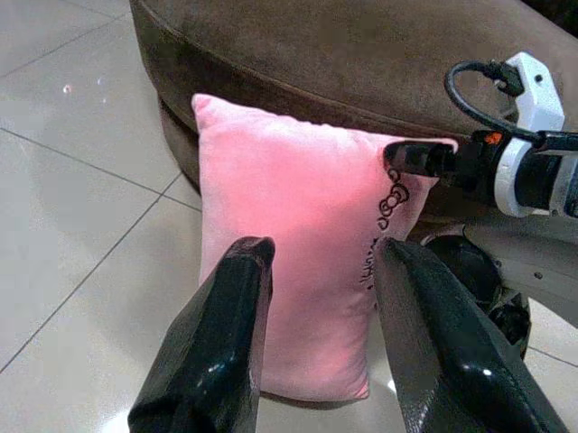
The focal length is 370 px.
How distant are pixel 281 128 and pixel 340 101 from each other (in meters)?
0.076

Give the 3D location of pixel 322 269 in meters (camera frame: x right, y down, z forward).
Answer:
(0.031, 0.055, 0.387)

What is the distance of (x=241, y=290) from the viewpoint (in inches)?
2.78

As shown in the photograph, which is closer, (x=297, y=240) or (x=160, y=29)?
(x=297, y=240)

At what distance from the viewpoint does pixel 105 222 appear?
0.672 metres

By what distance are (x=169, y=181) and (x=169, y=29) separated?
35.0 cm

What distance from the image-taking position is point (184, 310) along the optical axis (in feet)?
0.237

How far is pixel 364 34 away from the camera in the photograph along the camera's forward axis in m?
0.405

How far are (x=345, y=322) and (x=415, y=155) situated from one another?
0.696ft

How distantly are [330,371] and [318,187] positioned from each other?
24.7cm

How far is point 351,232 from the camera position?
1.231 ft

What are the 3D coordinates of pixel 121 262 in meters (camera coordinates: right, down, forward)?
(-0.292, 0.077, 0.625)

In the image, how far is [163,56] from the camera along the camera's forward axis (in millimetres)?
503

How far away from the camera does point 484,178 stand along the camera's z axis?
0.905 feet

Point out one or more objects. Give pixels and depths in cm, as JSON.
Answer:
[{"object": "pillow", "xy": [299, 226], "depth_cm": 37.5}]

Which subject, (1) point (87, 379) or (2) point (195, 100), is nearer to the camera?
(2) point (195, 100)

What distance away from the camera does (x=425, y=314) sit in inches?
2.63

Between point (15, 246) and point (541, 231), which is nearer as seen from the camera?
point (541, 231)
